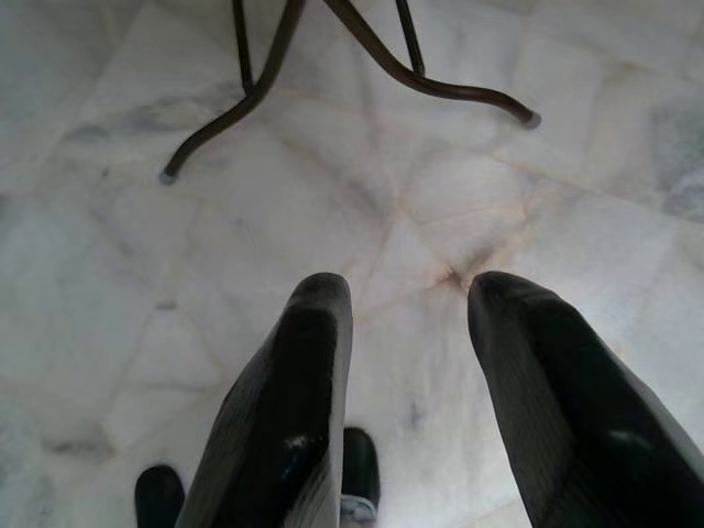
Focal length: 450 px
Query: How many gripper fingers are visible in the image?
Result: Two gripper fingers
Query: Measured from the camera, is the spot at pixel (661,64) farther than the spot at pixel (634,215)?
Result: yep
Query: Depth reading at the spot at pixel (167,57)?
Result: Close to 861mm.
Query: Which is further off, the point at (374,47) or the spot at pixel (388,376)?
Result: It's the spot at pixel (388,376).
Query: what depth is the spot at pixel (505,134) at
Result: 758mm.
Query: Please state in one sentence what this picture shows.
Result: The picture shows two dark gripper fingers pointing across a pale, marbled floor towards the curved metal legs of a piece of furniture.
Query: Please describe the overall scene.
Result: The view looks down on a pale, marble-like floor with grey and brownish veining. Two dark gripper fingers extend upwards from the lower edge, and the brown metal legs of a piece of furniture stand at the top. The dark tips of what appears to be a pair of shoes are visible near the bottom.
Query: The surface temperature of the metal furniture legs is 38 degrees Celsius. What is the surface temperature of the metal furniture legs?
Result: The surface temperature of the metal furniture legs is 38 degrees Celsius.
